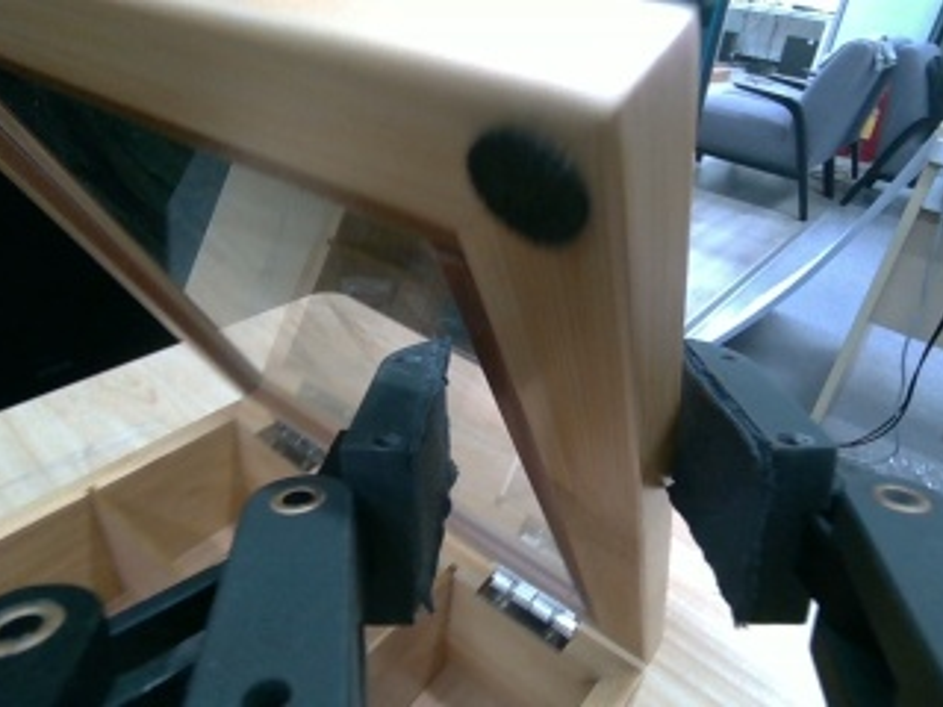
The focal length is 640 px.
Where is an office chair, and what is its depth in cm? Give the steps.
Location: (797, 101)
Opposite edges: (736, 77), (854, 136)
Size in the image = sqrt((854 - 736)**2 + (136 - 77)**2) = 132 px
Actual size ~ 57.5 cm
Depth = focal length * actual size / size in the image = 640 * 57.5 / 132 = 278.8 cm
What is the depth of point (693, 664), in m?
0.308
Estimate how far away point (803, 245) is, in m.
2.669
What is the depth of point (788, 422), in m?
0.076
